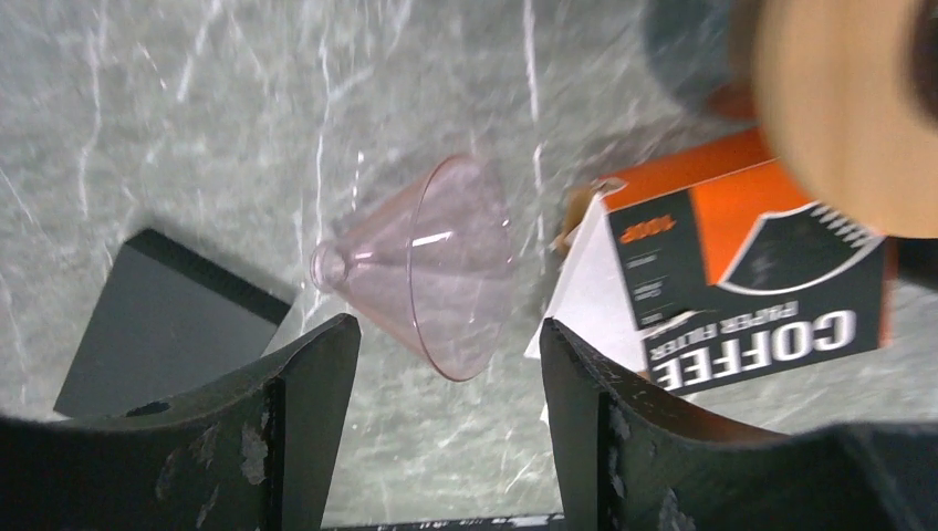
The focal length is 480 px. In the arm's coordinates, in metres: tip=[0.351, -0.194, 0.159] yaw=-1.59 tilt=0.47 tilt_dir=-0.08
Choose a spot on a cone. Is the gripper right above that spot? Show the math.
Cone: at (418, 266)
Going straight down, the gripper lands at: (451, 195)
Offset right in the picture ≈ -0.022 m
Offset up in the picture ≈ -0.047 m
Picture right, in the arm's axes = (cos(yaw), sin(yaw)) = (cos(-1.59), sin(-1.59)) = (-0.019, -1.000)
Picture up, in the arm's axes = (-sin(yaw), cos(yaw)) = (1.000, -0.019)
Move = offset right × picture right + offset up × picture up = -0.022 × (-0.019, -1.000) + (-0.047) × (1.000, -0.019) = (-0.047, 0.023) m
Goal = tip + move = (0.351, -0.194) + (-0.047, 0.023) = (0.304, -0.171) m
Length of the move = √((-0.047)² + 0.023²) = 0.052 m
Lined up (within 0.02 m)? 0.052 ≥ 0.02, so no
